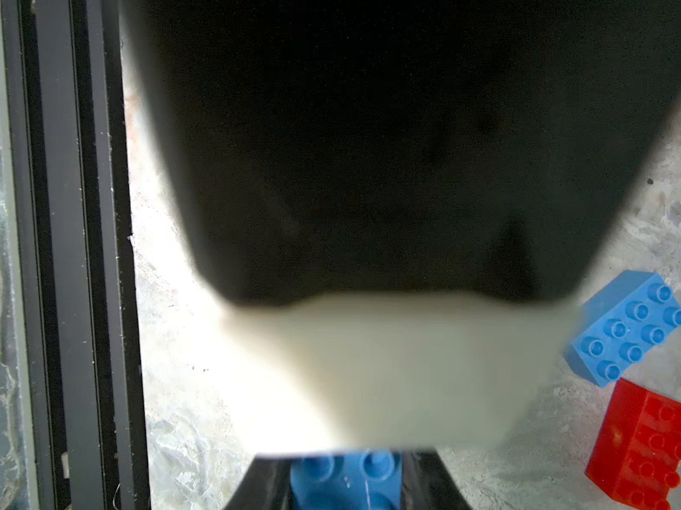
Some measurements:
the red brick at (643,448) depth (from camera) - 16.6 cm
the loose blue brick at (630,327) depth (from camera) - 16.1 cm
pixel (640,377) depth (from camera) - 18.3 cm
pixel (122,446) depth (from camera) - 17.8 cm
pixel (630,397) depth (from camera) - 17.3 cm
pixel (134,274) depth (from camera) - 17.4 cm
